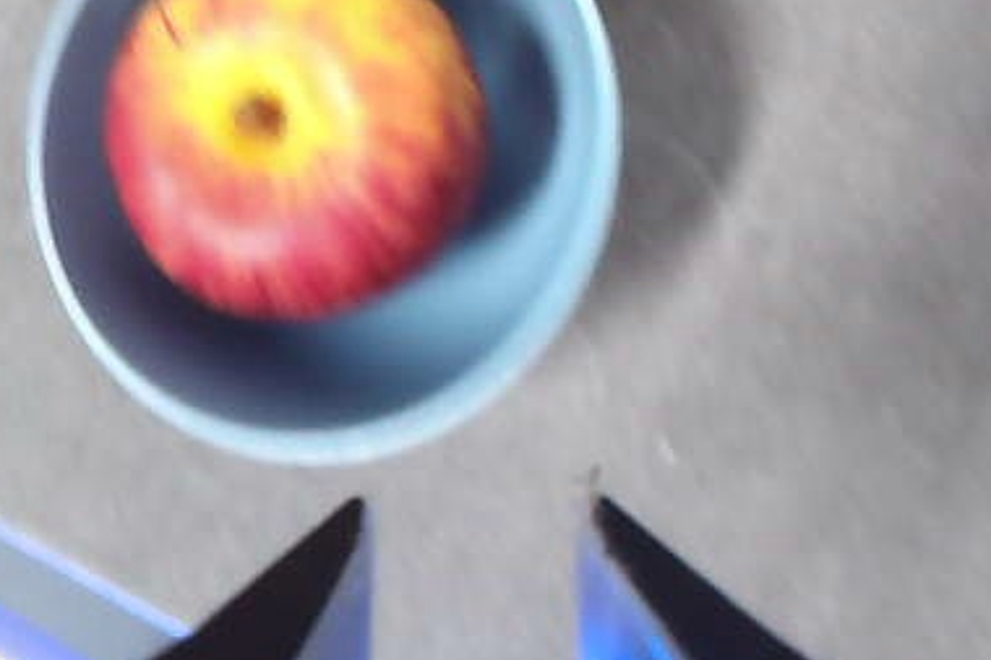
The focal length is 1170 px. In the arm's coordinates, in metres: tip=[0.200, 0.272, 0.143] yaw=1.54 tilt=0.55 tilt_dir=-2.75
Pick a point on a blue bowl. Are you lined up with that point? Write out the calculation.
Blue bowl: at (350, 387)
Where the gripper would land: (627, 490)
Gap right in the picture ≈ -0.056 m
Gap up in the picture ≈ 0.022 m
Picture right, in the arm's axes = (cos(yaw), sin(yaw)) = (cos(1.54), sin(1.54)) = (0.031, 1.000)
Picture up, in the arm's axes = (-sin(yaw), cos(yaw)) = (-1.000, 0.031)
Move = gap right × picture right + gap up × picture up = -0.056 × (0.031, 1.000) + 0.022 × (-1.000, 0.031) = (-0.024, -0.055) m
Target = tip + move = (0.200, 0.272) + (-0.024, -0.055) = (0.176, 0.217) m
Distance to move = √((-0.024)² + (-0.055)²) = 0.060 m
Lined up (within 0.02 m)? 0.060 ≥ 0.02, so no
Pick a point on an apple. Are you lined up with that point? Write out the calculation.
Apple: at (293, 95)
Where the gripper would land: (627, 490)
Gap right in the picture ≈ -0.053 m
Gap up in the picture ≈ 0.074 m
Picture right, in the arm's axes = (cos(yaw), sin(yaw)) = (cos(1.54), sin(1.54)) = (0.031, 1.000)
Picture up, in the arm's axes = (-sin(yaw), cos(yaw)) = (-1.000, 0.031)
Move = gap right × picture right + gap up × picture up = -0.053 × (0.031, 1.000) + 0.074 × (-1.000, 0.031) = (-0.076, -0.051) m
Target = tip + move = (0.200, 0.272) + (-0.076, -0.051) = (0.124, 0.221) m
Distance to move = √((-0.076)² + (-0.051)²) = 0.092 m
Lined up (within 0.02 m)? 0.092 ≥ 0.02, so no
